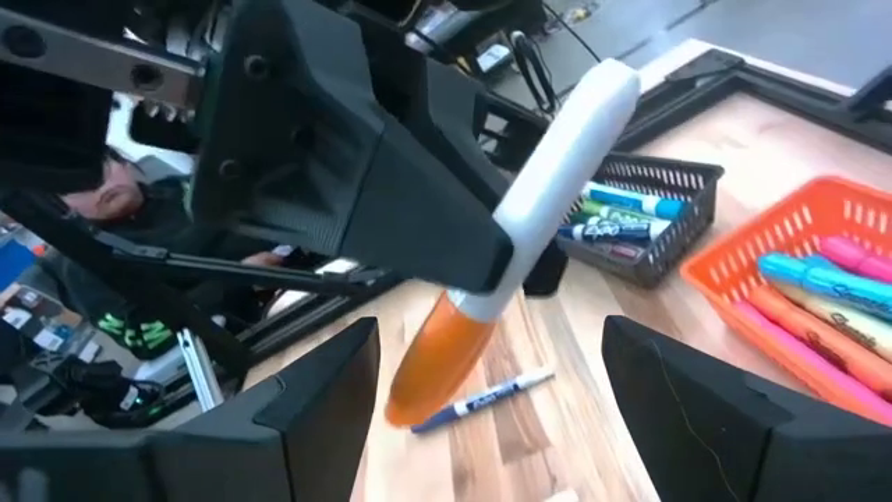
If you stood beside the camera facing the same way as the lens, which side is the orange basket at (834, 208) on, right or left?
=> right
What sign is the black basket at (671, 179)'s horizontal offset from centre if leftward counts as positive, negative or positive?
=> negative
